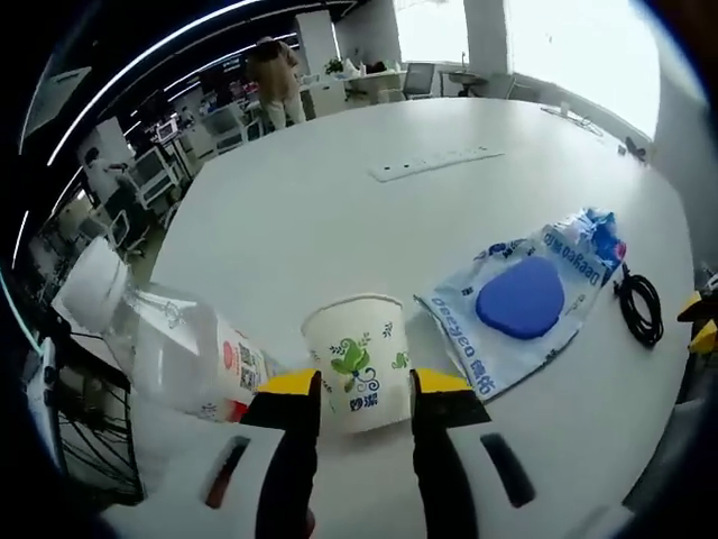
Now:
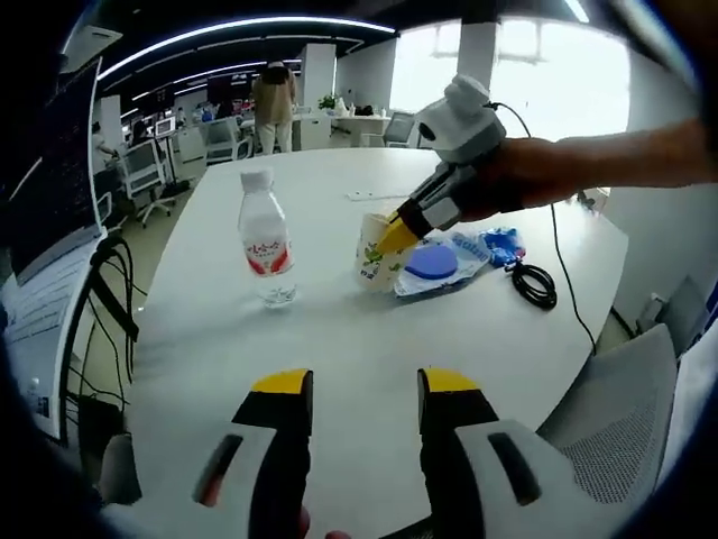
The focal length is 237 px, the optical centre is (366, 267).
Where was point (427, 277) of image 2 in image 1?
[523, 337]
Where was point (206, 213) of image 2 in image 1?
[188, 239]
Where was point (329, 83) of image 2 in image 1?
[331, 48]
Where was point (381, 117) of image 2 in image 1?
[396, 71]
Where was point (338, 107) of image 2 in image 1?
[347, 68]
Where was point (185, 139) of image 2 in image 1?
[195, 136]
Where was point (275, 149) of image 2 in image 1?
[288, 123]
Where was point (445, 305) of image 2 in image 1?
[549, 388]
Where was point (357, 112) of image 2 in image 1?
[368, 71]
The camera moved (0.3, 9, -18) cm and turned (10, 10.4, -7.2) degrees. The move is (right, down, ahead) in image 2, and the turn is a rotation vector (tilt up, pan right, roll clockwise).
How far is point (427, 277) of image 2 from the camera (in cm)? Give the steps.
Match in image 1: (523, 337)
Lens distortion: too large to triangulate
Depth by eye ≈ 35.1 cm
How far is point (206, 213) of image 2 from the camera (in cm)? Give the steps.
Match in image 1: (188, 239)
Lens distortion: too large to triangulate
Depth by eye ≈ 47.5 cm
